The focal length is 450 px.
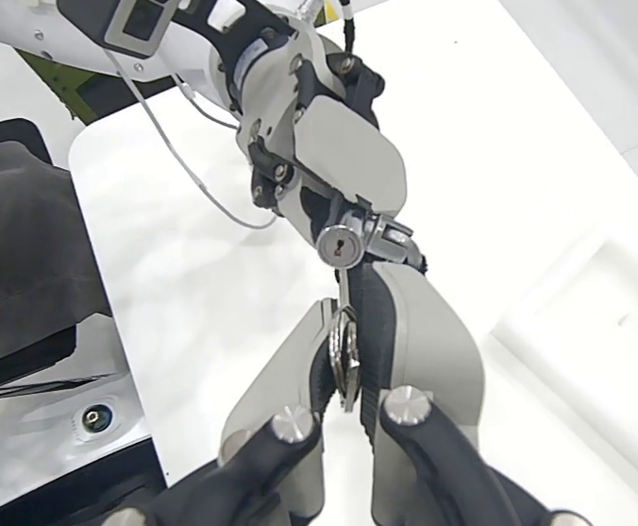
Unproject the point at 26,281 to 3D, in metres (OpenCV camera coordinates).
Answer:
(-0.374, 0.026, 0.600)

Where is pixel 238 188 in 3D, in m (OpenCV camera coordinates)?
(-0.098, -0.085, 0.547)

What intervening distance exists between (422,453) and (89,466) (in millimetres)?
813

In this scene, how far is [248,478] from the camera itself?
7.4 centimetres

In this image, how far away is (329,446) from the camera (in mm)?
430

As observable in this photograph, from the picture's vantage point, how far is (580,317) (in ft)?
1.402

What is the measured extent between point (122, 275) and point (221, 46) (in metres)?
0.325

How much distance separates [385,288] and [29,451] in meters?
0.850

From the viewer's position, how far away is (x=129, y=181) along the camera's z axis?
568 mm

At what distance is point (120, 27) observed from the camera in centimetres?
20.4

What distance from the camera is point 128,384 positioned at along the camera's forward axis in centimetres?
77.5

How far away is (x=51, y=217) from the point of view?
574mm

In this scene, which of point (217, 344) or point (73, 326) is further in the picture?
point (73, 326)

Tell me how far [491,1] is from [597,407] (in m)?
0.538

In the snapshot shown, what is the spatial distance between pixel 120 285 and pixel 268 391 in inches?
18.58

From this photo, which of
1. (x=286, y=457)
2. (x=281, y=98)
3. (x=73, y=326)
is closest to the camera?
(x=286, y=457)

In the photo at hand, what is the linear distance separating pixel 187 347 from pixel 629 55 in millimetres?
1489

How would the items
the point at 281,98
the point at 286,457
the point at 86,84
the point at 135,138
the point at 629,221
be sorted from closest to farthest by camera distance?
the point at 286,457 → the point at 281,98 → the point at 629,221 → the point at 135,138 → the point at 86,84

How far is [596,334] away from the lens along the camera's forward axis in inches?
16.53

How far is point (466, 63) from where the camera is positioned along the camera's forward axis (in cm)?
57.3

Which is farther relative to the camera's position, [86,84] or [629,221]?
[86,84]

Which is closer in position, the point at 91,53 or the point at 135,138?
the point at 91,53

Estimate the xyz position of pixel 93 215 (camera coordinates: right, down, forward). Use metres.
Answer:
(-0.267, -0.053, 0.557)
